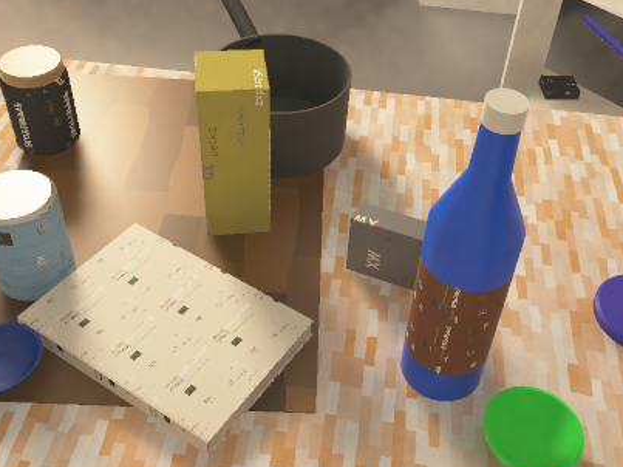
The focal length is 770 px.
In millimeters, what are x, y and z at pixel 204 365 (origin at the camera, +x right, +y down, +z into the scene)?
(-94, 116, 685)

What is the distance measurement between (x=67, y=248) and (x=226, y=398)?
22.4 centimetres

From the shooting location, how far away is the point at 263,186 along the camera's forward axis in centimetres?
78.9

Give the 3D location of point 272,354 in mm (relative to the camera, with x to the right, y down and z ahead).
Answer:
(-34, 109, 695)

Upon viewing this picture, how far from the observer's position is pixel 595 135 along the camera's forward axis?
0.99 m

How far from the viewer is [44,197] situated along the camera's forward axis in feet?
2.31

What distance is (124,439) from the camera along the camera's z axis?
657 millimetres

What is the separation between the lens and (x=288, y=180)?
35.39 inches

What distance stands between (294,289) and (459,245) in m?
0.26

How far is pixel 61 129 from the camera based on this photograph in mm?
894

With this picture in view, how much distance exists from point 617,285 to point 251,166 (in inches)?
15.53

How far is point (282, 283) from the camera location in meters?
0.78

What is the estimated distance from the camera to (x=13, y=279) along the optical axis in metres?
0.73

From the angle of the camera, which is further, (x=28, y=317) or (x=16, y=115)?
(x=16, y=115)

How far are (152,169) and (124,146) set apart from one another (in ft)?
0.19

